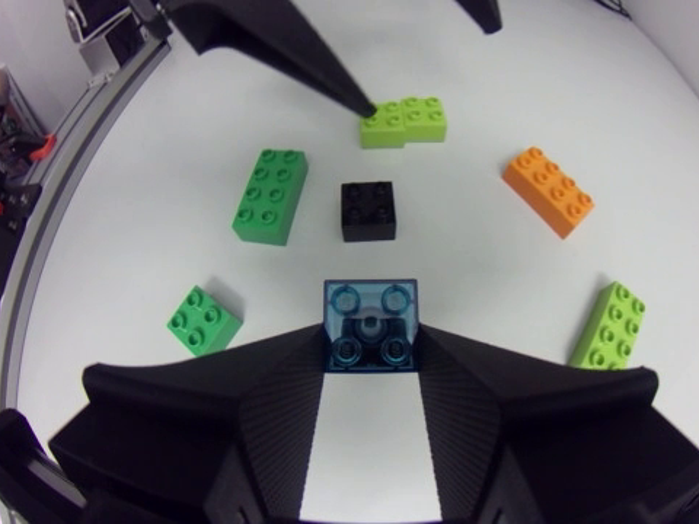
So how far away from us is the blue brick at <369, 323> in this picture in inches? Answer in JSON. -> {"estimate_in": 4.1}
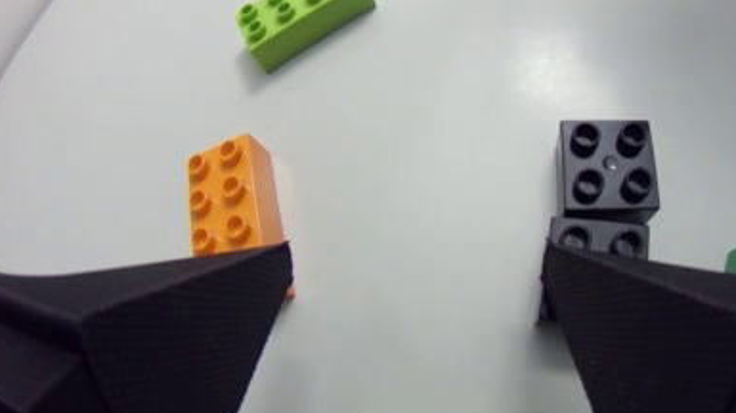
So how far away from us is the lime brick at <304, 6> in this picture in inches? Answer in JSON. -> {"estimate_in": 7.2}
